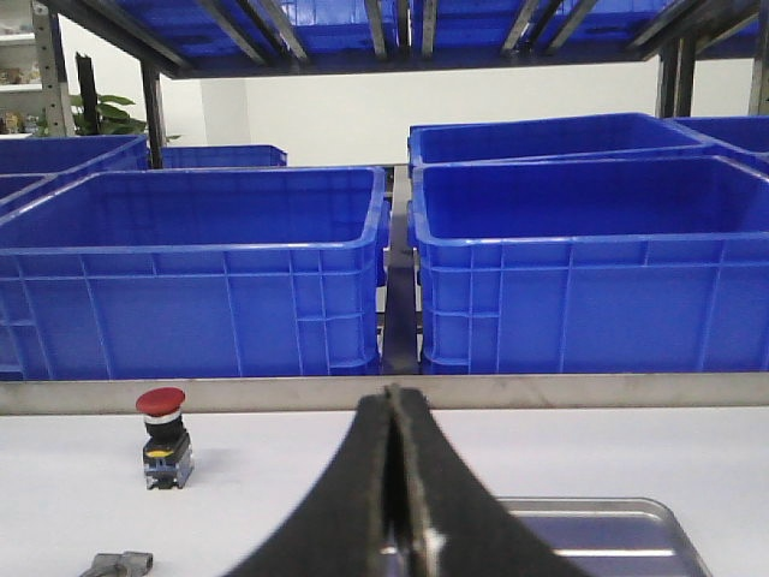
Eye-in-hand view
Q: What's the planar correction from the current tool axis to the tray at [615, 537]?
a: left by 16 centimeters and up by 24 centimeters b: right by 16 centimeters and down by 24 centimeters c: right by 16 centimeters and up by 24 centimeters d: left by 16 centimeters and down by 24 centimeters
A: b: right by 16 centimeters and down by 24 centimeters
Q: Estimate how much forward motion is left before the fingertips come level with the tray.
a: 23 centimeters b: 11 centimeters c: 5 centimeters
A: a: 23 centimeters
